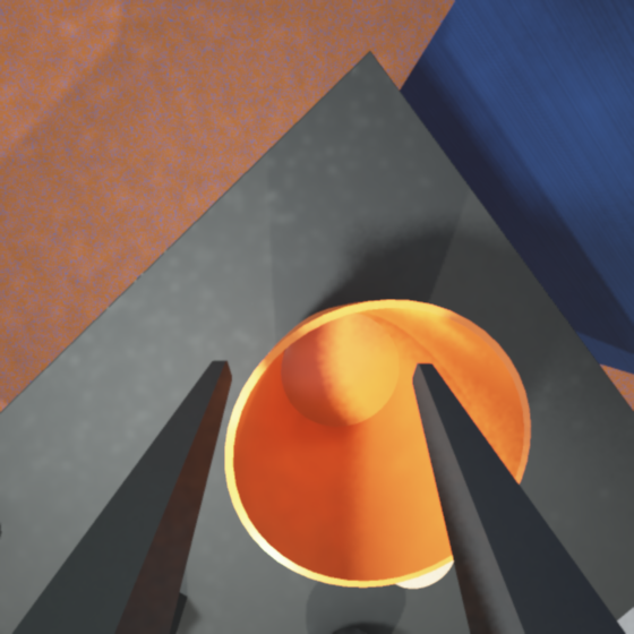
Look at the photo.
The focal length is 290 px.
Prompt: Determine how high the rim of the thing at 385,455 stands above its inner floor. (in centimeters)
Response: 13.8

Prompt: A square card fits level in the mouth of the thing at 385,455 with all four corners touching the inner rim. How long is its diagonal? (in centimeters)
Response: 16.8

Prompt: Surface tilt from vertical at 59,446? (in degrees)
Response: 90

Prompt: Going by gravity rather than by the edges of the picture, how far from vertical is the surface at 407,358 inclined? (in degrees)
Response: 10

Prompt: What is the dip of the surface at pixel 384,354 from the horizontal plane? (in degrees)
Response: 0

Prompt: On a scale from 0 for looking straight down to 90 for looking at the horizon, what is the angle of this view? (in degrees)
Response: 11

